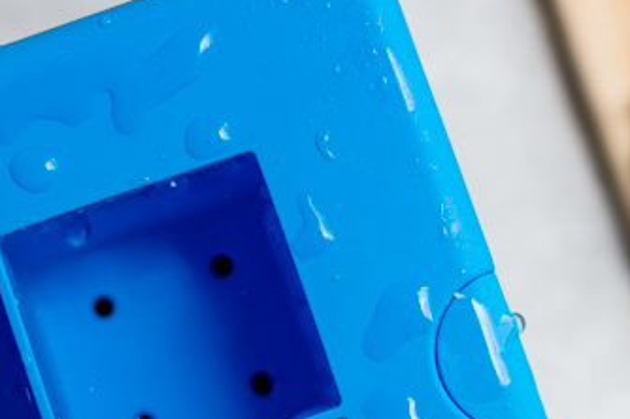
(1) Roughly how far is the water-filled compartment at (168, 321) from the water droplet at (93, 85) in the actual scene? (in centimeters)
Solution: 4.4 cm
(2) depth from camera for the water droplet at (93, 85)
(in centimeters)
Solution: 25.2 cm
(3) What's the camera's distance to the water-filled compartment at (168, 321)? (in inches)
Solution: 10.5 in
